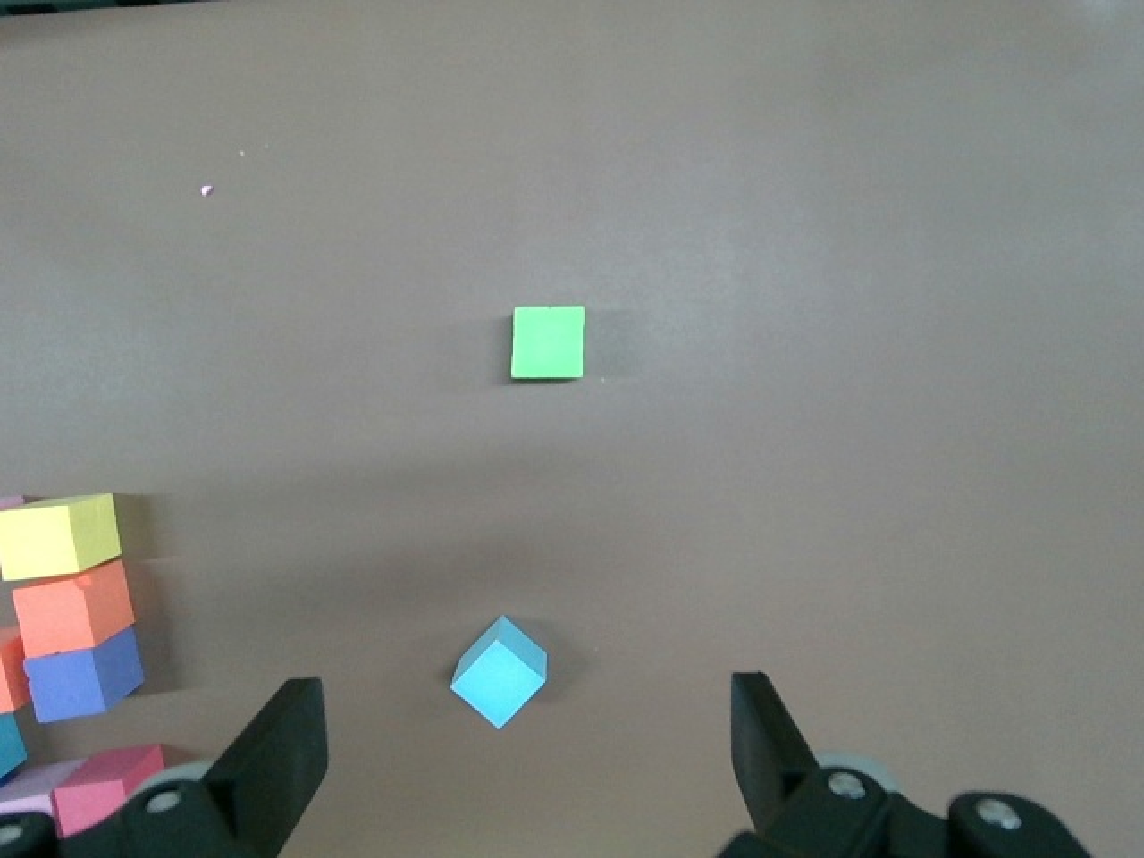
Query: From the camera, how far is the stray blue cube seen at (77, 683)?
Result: 59.2 centimetres.
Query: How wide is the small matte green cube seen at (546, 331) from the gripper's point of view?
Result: 5.8 centimetres.
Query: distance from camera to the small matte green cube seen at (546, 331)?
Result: 57.5 centimetres.
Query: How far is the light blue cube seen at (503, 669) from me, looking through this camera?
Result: 60.5 centimetres.
